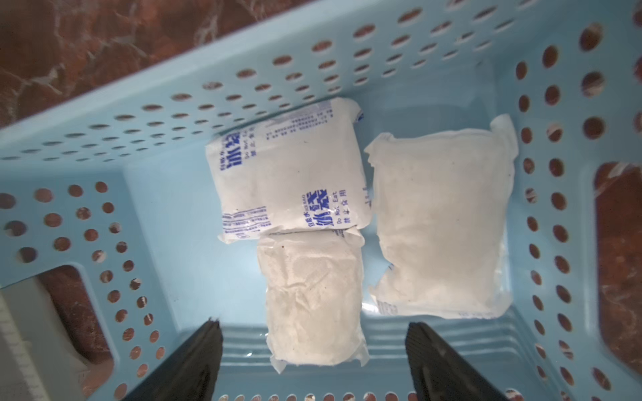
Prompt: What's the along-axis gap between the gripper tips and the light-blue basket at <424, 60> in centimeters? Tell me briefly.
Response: Close to 6.7 centimetres.

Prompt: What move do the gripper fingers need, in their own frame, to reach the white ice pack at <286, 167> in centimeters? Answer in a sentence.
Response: It needs 1.7 centimetres to the left, 4.7 centimetres up and 5.9 centimetres forward.

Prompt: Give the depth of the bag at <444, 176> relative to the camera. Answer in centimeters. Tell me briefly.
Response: The camera is 11.5 centimetres from the bag at <444, 176>.

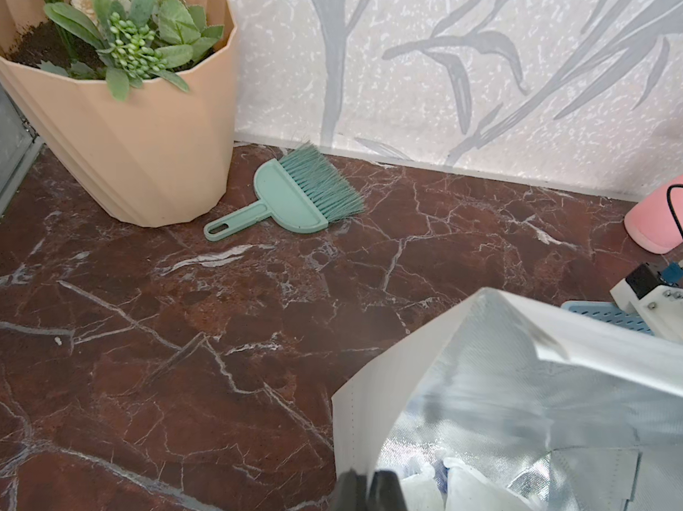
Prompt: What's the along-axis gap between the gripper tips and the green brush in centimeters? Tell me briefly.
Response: Close to 42.3 centimetres.

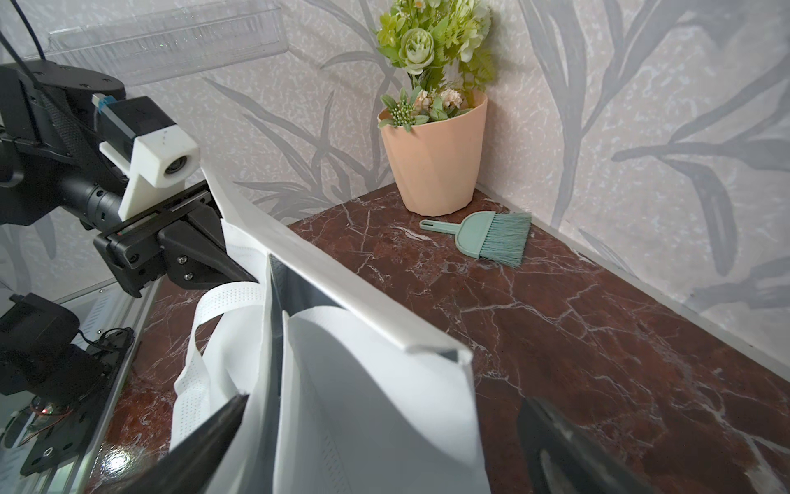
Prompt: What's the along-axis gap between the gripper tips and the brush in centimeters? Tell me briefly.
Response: Close to 38.6 centimetres.

